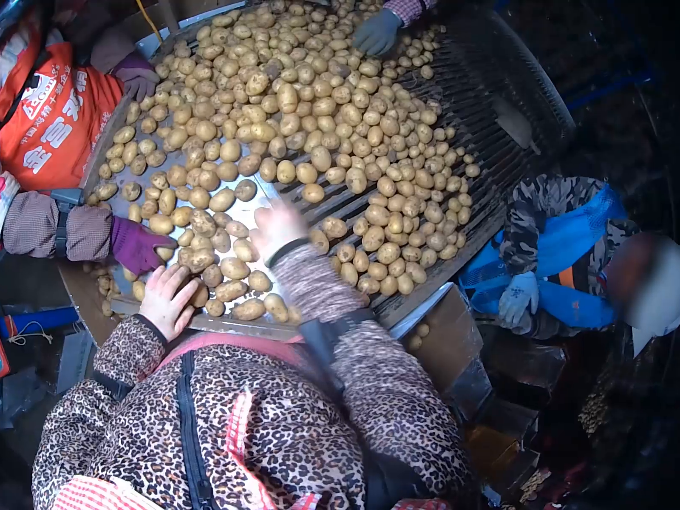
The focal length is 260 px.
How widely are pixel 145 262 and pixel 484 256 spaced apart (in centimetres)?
87.1

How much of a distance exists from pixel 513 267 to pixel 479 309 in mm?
268

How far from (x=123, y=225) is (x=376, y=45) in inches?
27.99

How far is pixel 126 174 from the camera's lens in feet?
1.407

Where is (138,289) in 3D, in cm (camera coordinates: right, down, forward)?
(-39.6, 6.9, 40.2)

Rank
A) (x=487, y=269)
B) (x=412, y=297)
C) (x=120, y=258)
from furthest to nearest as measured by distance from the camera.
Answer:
(x=487, y=269) > (x=412, y=297) > (x=120, y=258)

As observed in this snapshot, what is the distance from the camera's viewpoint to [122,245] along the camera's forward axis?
1.137ft

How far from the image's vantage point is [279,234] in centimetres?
41.5

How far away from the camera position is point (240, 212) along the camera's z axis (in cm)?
51.3

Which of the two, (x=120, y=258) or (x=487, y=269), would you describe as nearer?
(x=120, y=258)

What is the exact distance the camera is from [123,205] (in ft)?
1.409

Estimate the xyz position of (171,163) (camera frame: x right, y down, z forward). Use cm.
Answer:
(-37.2, -21.0, 47.0)

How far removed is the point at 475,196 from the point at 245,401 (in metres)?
0.790

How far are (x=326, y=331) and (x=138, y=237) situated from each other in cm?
36.9

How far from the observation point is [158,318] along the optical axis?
353 mm

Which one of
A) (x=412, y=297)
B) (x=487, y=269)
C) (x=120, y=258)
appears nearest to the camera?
(x=120, y=258)

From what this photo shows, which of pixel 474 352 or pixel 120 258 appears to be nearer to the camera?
pixel 120 258

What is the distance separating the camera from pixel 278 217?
421 millimetres

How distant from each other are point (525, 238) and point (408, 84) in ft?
1.811

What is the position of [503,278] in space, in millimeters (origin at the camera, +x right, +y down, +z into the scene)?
(497, 69, 678)

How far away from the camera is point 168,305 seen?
1.198 feet

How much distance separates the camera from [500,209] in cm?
73.7
